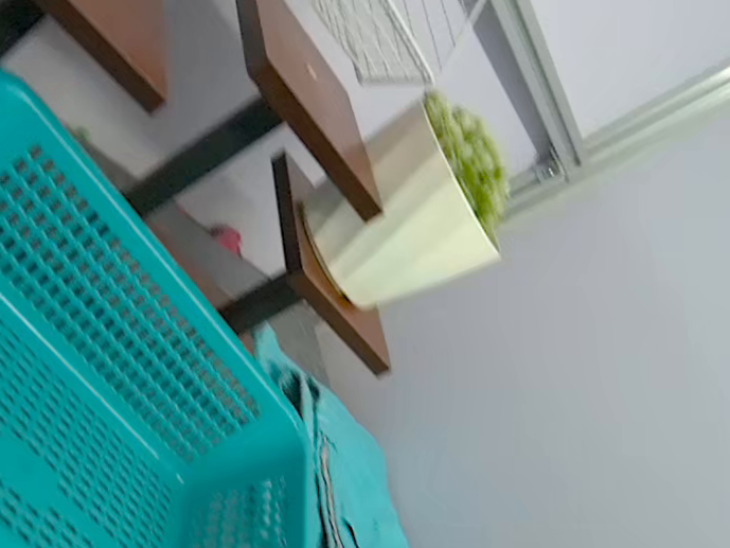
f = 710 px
Is the camera closer to point (645, 442) than to point (139, 59)? no
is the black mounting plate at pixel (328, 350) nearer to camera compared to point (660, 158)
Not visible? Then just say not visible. not visible
If you stretched a string from point (438, 340) straight to the turquoise basket at pixel (30, 417), how long would it be? Measure in mm. Not visible? Then just say not visible. 632 millimeters
